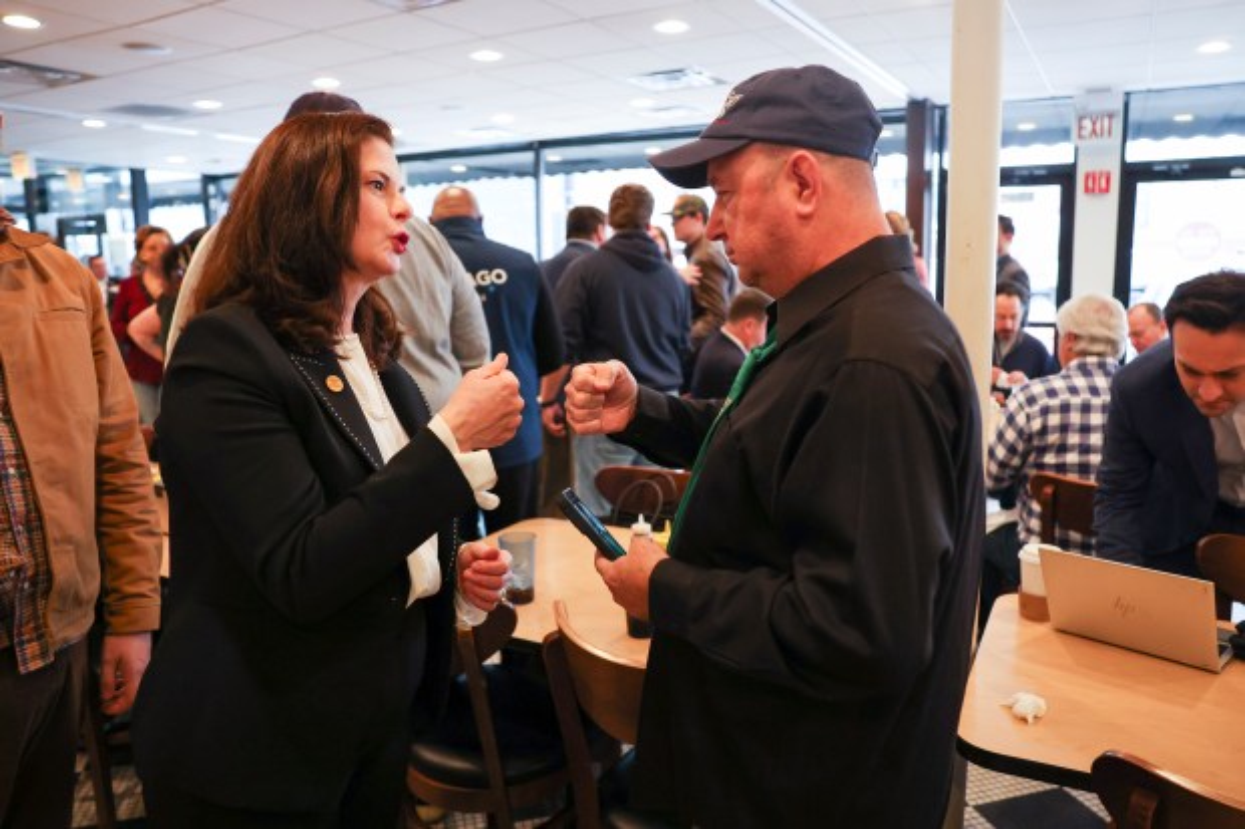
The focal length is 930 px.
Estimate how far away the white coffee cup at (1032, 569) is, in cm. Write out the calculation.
Opposite edges: (1035, 543), (1031, 594)
Actual size ≈ 11.4 cm
Apparent size = √((1035 − 1031)² + (594 − 543)²) = 51 px
Distance from the camera = focal length × actual size / apparent size = 930 × 11.4 / 51 = 207.9 cm
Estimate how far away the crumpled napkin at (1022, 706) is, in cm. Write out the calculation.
Opposite edges: (1013, 693), (1037, 721)
Actual size ≈ 6.4 cm
Apparent size = √((1037 − 1013)² + (721 − 693)²) = 37 px
Distance from the camera = focal length × actual size / apparent size = 930 × 6.4 / 37 = 160.9 cm
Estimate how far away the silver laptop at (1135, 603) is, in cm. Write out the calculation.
Opposite edges: (1044, 585), (1217, 628)
Actual size ≈ 34.8 cm
Apparent size = √((1217 − 1044)² + (628 − 585)²) = 178 px
Distance from the camera = focal length × actual size / apparent size = 930 × 34.8 / 178 = 181.8 cm
